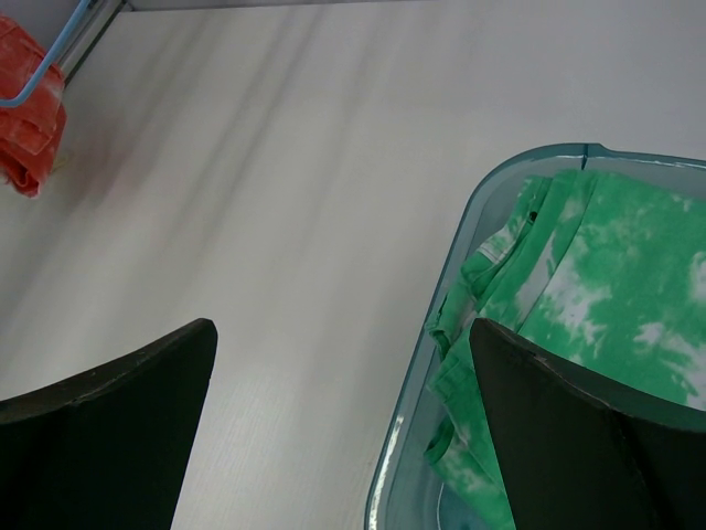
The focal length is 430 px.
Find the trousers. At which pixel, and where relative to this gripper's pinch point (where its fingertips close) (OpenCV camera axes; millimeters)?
(28, 122), offset (-405, -205, 389)

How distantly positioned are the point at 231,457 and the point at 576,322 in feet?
1.047

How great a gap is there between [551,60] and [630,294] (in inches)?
12.95

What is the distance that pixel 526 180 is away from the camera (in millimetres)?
333

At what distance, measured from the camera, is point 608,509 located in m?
0.073

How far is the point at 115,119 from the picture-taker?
2.235 ft

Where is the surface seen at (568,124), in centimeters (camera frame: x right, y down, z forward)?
(22.4, -15.0, 44.4)

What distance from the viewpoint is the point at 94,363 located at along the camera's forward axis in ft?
1.615

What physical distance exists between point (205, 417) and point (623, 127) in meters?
0.505

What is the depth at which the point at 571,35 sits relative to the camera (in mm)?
490

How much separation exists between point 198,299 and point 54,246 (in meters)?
0.274

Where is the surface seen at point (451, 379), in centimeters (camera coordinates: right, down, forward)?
(6.9, 7.7, 29.9)

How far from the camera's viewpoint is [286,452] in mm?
389

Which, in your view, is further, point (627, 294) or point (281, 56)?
point (281, 56)

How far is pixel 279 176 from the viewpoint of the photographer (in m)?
0.529

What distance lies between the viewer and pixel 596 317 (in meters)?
0.284

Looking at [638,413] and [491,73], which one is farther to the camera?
[491,73]

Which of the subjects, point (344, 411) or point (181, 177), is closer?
point (344, 411)
